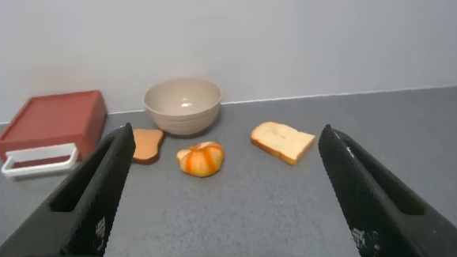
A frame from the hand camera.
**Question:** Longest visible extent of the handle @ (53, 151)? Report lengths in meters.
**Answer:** Approximately 0.156 meters.

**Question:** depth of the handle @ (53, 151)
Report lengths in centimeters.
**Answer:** Roughly 57.2 centimeters from the viewpoint.

